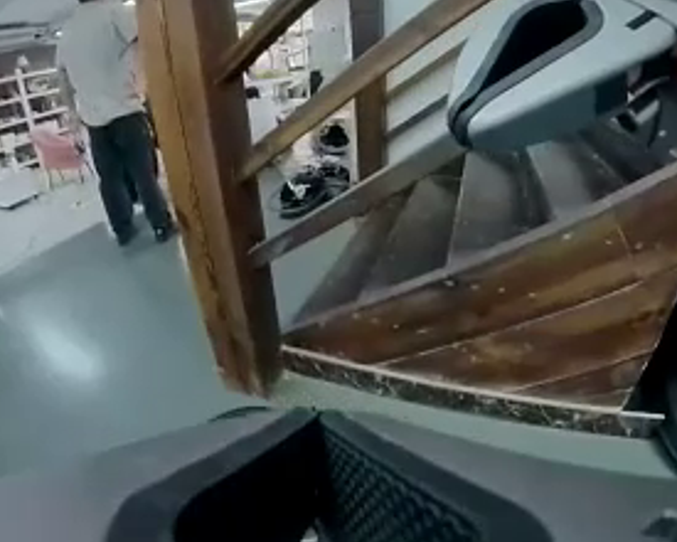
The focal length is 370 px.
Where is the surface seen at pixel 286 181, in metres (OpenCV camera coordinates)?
(-0.359, -0.626, 2.508)

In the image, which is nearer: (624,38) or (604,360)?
(624,38)

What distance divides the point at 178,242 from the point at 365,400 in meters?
1.55

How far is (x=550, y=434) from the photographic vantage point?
3.074ft

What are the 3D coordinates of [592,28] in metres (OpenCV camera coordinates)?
(0.117, -0.107, 0.130)

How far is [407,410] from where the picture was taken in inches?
42.24

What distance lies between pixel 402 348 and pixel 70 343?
4.374ft

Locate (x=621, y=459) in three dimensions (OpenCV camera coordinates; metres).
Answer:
(0.760, 0.519, 0.830)

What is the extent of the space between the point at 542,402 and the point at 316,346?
66.0 cm

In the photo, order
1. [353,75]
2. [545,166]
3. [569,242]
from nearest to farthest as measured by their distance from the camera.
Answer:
1. [353,75]
2. [569,242]
3. [545,166]

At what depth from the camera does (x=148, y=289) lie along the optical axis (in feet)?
5.54

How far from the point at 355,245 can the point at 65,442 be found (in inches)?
51.43

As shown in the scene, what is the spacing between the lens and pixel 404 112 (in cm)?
195.8

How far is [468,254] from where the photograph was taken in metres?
0.92

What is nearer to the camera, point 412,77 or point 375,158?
point 412,77

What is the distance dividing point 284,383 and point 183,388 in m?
0.34

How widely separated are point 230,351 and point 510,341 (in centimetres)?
75.2

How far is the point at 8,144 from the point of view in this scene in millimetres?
4422

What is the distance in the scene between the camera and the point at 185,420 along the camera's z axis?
41.34 inches

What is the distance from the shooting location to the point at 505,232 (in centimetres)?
100.0

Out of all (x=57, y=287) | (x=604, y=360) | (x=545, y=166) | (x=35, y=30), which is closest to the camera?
(x=604, y=360)

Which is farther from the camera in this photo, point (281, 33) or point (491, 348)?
point (491, 348)

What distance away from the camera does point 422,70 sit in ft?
5.82
